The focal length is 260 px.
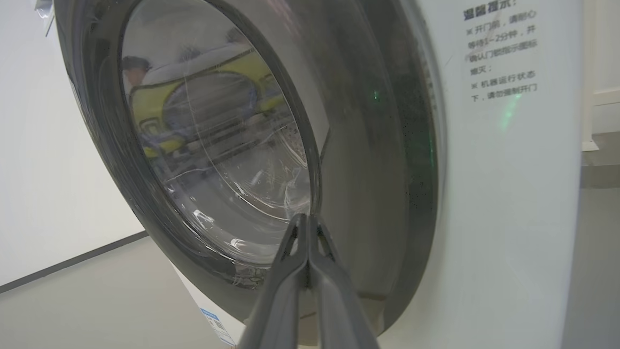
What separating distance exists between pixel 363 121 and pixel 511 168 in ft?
0.232

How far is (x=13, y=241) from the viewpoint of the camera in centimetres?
124.0

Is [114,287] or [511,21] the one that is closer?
[511,21]

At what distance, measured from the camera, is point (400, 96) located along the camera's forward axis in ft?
0.439

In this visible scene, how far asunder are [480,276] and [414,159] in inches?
3.04

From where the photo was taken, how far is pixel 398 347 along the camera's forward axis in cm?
21.2

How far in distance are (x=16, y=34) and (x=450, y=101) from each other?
5.710 feet

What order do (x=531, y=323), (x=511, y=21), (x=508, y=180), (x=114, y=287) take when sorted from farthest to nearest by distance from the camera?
(x=114, y=287) → (x=531, y=323) → (x=508, y=180) → (x=511, y=21)

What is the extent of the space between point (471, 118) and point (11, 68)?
1.793m

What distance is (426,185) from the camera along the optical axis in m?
0.147

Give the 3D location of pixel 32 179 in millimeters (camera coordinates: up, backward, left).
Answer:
(-23, -1220, 1400)

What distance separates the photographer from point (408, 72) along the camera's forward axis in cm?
12.8

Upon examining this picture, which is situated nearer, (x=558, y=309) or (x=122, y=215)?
(x=558, y=309)

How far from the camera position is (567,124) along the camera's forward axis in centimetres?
10.4

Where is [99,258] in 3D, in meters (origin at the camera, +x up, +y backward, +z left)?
(-0.446, -1.311, 1.110)

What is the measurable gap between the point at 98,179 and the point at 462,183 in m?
1.675

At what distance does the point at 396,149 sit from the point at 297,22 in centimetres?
8.3

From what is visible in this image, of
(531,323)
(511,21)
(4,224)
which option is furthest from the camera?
(4,224)

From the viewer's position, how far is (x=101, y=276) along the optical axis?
1114 mm

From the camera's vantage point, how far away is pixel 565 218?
0.116 m

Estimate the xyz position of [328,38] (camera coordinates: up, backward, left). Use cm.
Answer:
(6.5, -12.7, -0.9)

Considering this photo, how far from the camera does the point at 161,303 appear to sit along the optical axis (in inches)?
31.54
